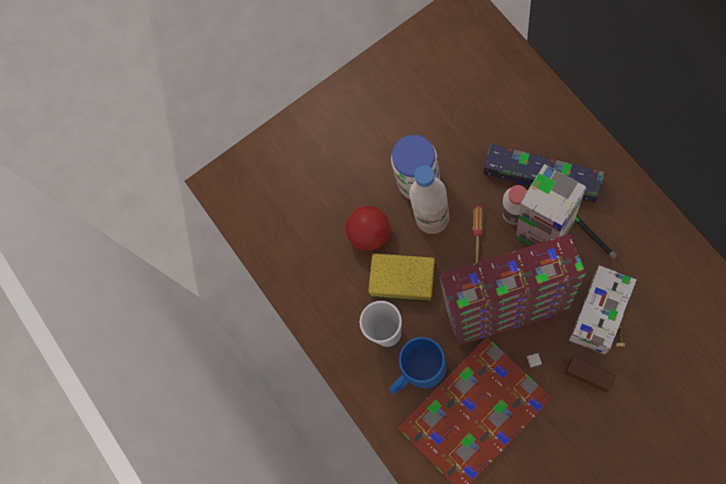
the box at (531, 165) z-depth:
157 cm.
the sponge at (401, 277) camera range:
155 cm.
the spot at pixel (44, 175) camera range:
246 cm.
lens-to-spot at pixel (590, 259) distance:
155 cm.
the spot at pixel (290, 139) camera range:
168 cm.
